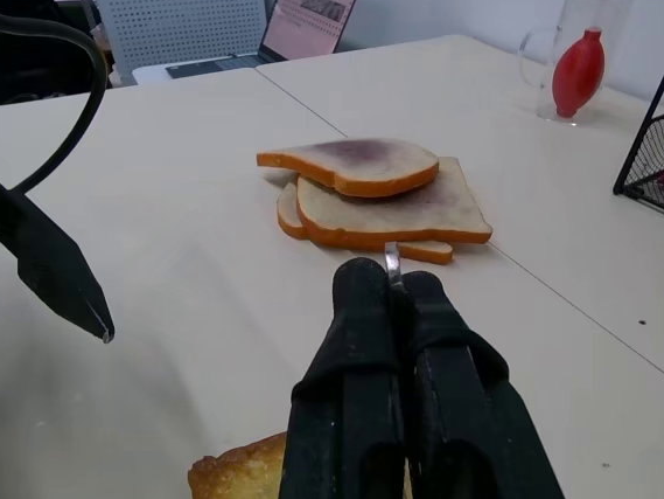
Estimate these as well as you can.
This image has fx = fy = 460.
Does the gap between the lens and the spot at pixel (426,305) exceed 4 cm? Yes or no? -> yes
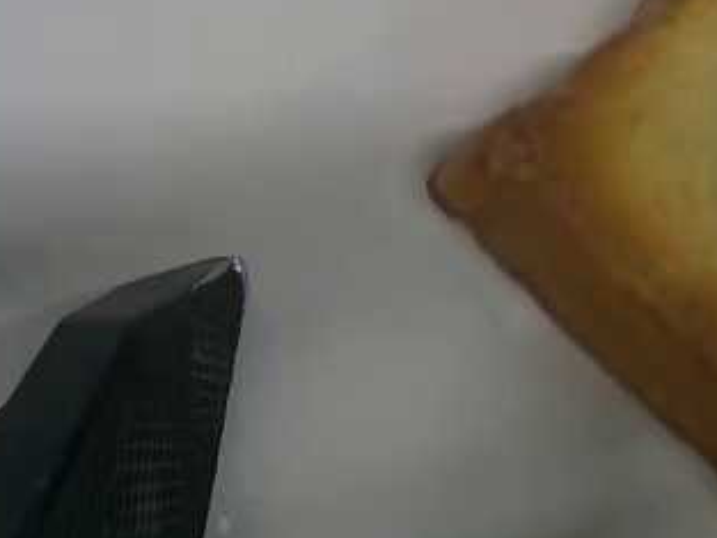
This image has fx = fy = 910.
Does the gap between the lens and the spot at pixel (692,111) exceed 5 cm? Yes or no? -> yes
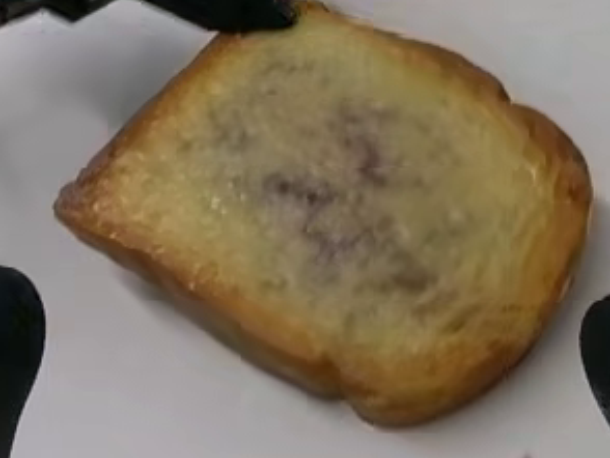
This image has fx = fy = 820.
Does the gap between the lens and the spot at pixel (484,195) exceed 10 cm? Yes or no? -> yes
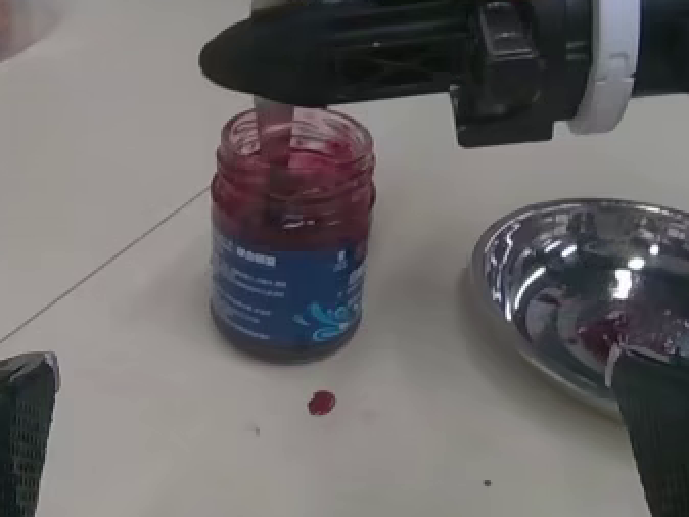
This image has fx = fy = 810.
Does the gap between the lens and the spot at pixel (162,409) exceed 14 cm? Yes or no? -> yes
